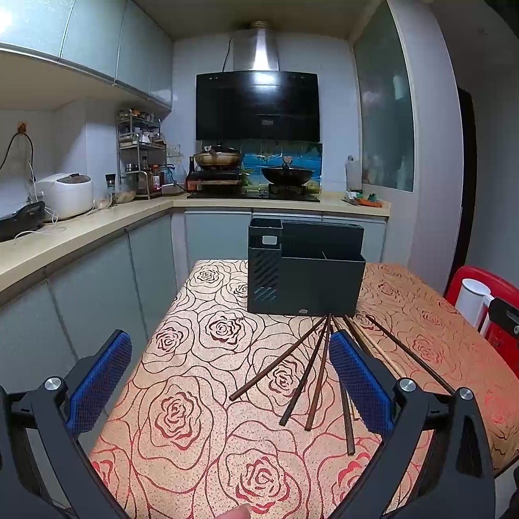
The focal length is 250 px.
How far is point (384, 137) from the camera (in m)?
1.07
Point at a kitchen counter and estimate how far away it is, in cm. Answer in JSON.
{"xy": [29, 255], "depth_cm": 46.2}
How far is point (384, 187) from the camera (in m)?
1.15
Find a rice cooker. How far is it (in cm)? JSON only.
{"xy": [65, 195], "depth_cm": 87.1}
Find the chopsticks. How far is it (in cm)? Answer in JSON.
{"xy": [306, 373], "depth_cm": 29.8}
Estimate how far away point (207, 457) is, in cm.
19.1
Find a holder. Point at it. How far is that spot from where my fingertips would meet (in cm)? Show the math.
Where the fingertips would meet: at (227, 329), depth: about 13.1 cm
Holder: at (304, 275), depth: about 40.7 cm
Forward = object depth - fingertip depth = 40.7 - 13.1 = 27.6 cm
Right of the fingertips: about 13.1 cm
Down from the fingertips: about -1.6 cm
Distance = sqrt(forward^2 + right^2 + down^2) = sqrt(27.6^2 + 13.1^2 + (-1.6)^2) = 30.6 cm
